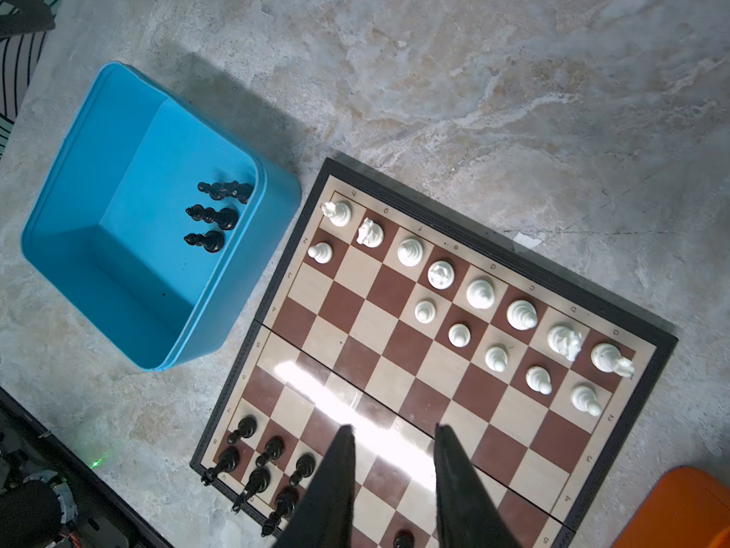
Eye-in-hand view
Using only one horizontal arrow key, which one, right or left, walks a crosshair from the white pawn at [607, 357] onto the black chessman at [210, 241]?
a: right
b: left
b
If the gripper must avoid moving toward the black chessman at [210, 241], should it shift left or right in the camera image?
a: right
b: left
a
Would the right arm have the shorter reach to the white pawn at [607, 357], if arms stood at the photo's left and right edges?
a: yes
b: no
a
